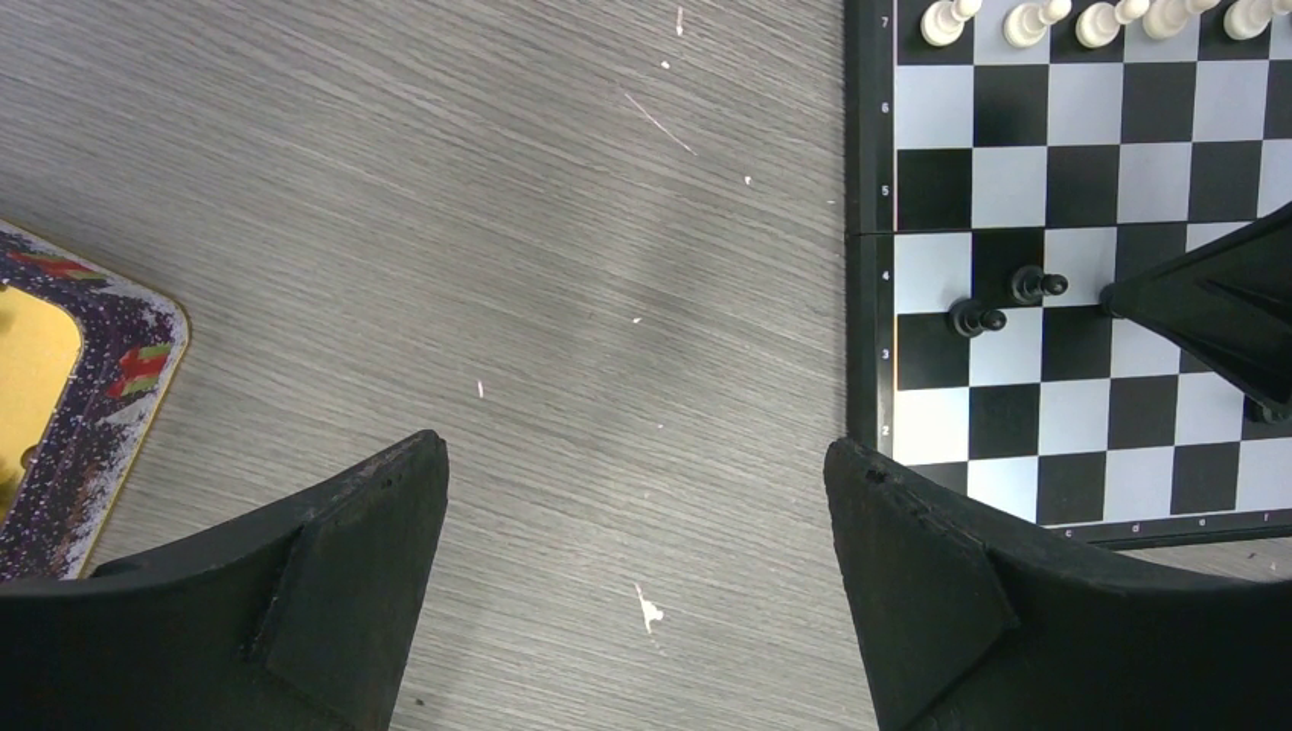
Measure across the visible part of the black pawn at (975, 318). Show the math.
Real size ≈ 2.2 cm
Opposite edges: (948, 318), (1006, 318)
Size in pixels = 1006 - 948 = 58 px
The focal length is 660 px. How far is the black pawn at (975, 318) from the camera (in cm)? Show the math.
Depth = focal length · real size / size in pixels = 660 · 2.2 / 58 = 25.0 cm
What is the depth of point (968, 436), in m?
0.27
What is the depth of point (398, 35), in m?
0.25
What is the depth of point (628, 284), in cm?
26.9
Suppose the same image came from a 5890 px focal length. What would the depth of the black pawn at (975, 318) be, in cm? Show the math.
Depth = focal length · real size / size in pixels = 5890 · 2.2 / 58 = 223.4 cm
